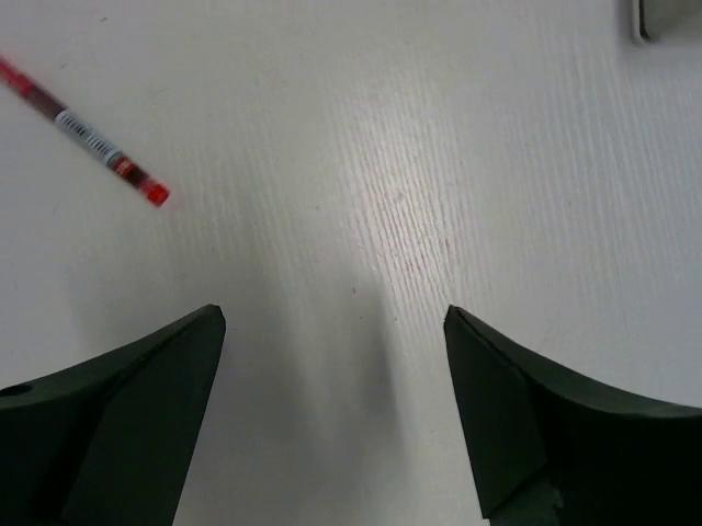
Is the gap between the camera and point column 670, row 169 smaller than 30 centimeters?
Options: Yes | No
Yes

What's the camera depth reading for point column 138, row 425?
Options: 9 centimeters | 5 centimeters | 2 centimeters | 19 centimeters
9 centimeters

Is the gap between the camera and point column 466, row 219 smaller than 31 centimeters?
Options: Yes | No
Yes

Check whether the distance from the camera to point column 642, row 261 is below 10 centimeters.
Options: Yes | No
No

